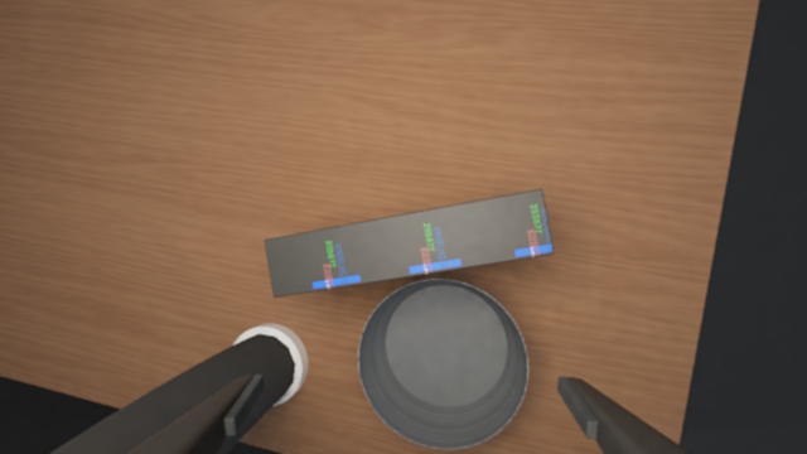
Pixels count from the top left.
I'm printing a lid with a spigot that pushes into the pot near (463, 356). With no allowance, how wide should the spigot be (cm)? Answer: 16 cm.
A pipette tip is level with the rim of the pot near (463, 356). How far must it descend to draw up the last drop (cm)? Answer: 6 cm.
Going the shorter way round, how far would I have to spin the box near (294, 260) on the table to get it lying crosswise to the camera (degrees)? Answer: 10 degrees.
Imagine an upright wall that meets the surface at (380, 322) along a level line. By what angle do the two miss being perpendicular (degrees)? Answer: 75 degrees.
